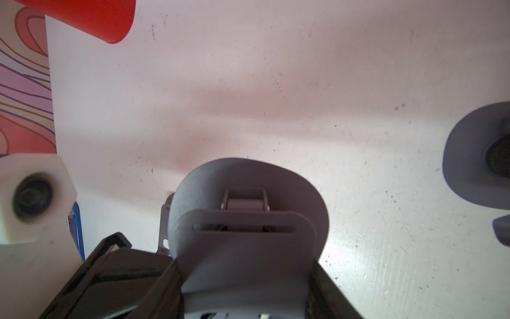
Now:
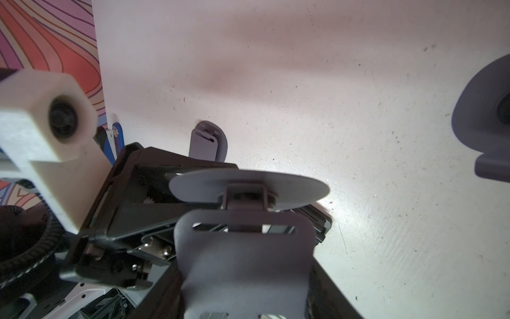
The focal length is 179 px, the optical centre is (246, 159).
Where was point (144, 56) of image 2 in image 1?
[105, 128]
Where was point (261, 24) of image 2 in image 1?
[230, 92]
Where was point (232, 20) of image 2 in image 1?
[199, 90]
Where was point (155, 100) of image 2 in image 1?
[118, 173]
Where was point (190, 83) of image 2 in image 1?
[158, 153]
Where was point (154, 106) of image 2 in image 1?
[117, 180]
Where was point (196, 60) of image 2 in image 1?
[163, 129]
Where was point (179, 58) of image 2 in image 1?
[145, 129]
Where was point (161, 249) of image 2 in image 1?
out of view
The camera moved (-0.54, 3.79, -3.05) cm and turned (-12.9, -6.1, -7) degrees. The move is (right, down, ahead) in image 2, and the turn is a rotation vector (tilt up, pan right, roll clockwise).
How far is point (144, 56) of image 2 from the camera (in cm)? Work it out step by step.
Match in image 1: (105, 128)
Lens distortion: small, but non-square pixels can throw off triangulation
Depth by eye ~ 37.5 cm
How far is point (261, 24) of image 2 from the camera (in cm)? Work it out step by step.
Match in image 1: (230, 92)
Lens distortion: small, but non-square pixels can throw off triangulation
Depth by eye ~ 24.4 cm
